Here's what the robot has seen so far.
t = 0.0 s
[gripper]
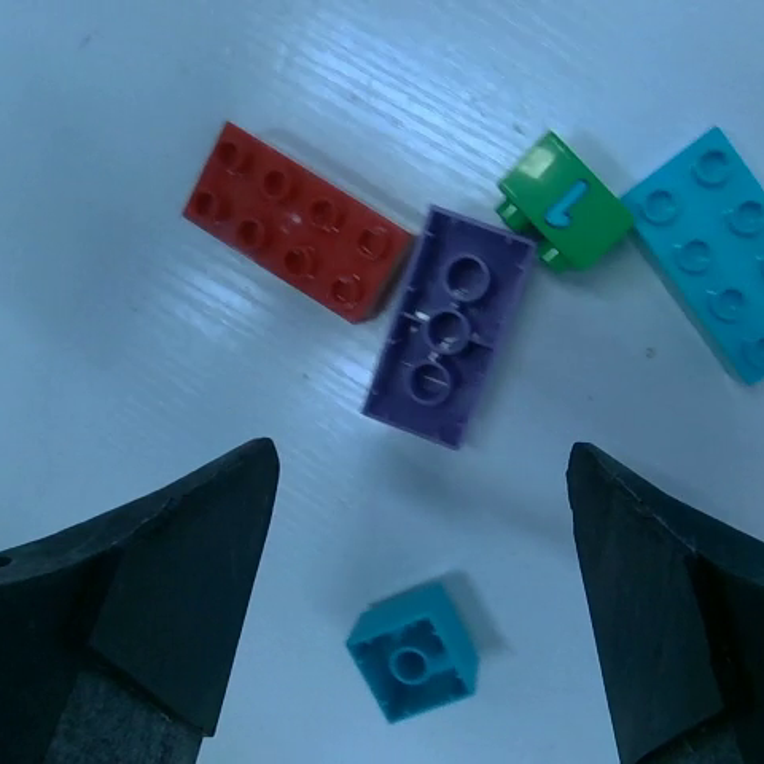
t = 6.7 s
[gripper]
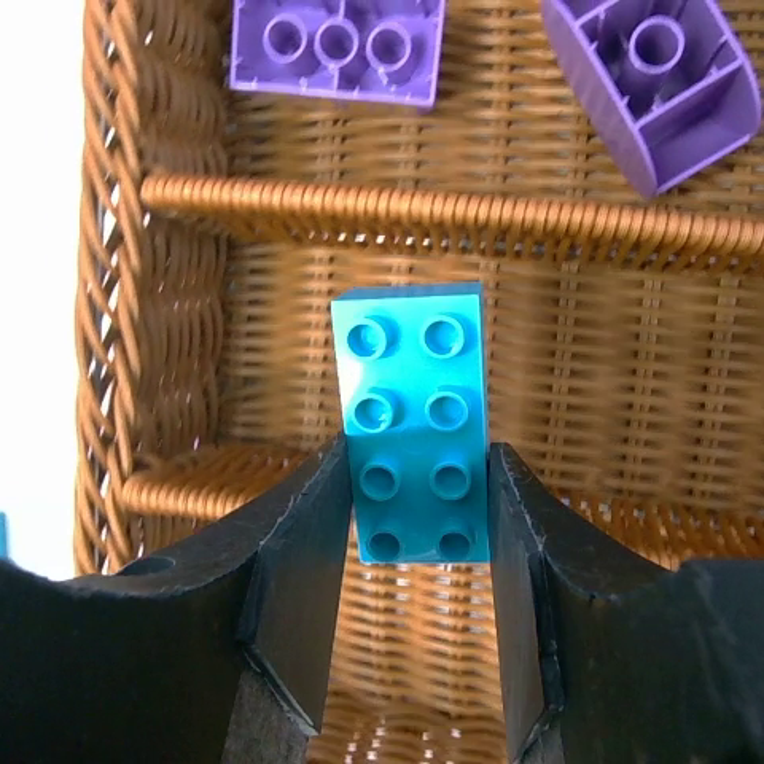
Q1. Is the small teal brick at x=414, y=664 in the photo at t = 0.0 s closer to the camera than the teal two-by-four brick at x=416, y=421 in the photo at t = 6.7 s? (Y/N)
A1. N

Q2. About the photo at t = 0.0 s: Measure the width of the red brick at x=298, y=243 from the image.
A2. 31mm

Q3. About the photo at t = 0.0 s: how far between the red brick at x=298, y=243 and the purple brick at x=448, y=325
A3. 50mm

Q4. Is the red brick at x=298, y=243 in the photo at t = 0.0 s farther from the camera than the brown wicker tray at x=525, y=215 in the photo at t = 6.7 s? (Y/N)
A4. Y

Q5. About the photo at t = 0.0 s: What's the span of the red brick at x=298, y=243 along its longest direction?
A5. 64mm

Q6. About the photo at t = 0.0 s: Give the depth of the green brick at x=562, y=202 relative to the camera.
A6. 155mm

